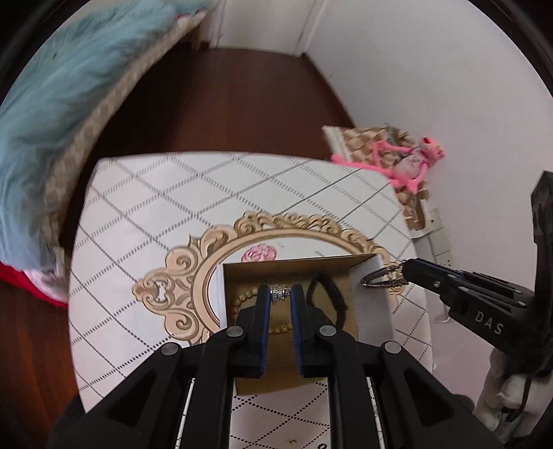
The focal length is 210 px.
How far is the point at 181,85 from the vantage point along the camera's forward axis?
1.026 metres

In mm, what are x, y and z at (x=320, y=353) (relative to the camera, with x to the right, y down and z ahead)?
(16, 44, 69)

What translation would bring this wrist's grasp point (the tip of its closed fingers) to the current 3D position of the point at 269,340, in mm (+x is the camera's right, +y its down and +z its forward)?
(-11, 89, 97)

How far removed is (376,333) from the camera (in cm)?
22.0

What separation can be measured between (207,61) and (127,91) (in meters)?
1.292

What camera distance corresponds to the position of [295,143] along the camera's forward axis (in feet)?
3.347

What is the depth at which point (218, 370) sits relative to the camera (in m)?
0.055

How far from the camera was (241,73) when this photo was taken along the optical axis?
1.226 metres

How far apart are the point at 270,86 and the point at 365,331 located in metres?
1.529

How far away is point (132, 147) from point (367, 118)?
1.236 m

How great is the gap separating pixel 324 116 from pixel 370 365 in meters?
1.434

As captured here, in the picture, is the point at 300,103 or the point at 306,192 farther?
the point at 300,103

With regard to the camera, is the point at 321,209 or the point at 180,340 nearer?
the point at 180,340

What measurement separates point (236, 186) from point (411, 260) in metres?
0.244

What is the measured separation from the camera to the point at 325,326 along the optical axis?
79 mm

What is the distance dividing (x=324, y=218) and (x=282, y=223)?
68 millimetres

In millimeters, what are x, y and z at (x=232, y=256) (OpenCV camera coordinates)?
(-58, 27, 258)

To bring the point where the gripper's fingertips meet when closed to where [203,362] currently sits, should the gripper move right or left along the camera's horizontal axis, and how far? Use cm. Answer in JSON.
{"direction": "left", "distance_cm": 2.5}

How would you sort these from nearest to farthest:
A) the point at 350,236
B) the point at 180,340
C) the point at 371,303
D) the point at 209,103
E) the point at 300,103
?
1. the point at 180,340
2. the point at 371,303
3. the point at 350,236
4. the point at 209,103
5. the point at 300,103

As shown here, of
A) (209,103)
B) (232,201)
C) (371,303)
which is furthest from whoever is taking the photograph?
(209,103)

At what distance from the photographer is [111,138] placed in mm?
753

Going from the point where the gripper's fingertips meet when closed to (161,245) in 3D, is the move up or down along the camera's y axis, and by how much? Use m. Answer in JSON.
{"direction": "up", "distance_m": 0.021}

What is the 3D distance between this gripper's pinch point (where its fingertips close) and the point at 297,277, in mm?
131

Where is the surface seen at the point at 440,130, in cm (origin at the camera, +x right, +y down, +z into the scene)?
(62.5, -40.3, 56.7)

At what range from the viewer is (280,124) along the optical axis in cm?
105.7

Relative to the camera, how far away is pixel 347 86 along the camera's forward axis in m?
1.103
